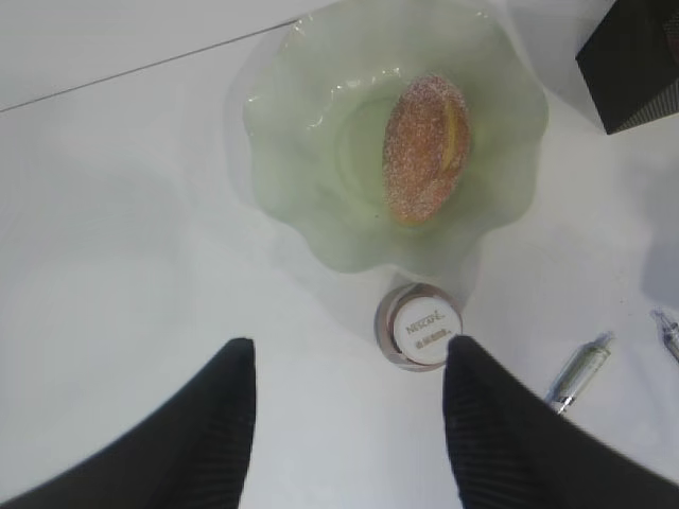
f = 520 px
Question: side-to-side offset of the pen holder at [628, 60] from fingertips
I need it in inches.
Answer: right 7.6in

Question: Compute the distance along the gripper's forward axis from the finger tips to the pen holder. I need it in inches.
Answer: about 11.0in

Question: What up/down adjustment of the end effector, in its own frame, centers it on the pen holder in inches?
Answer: up 2.2in

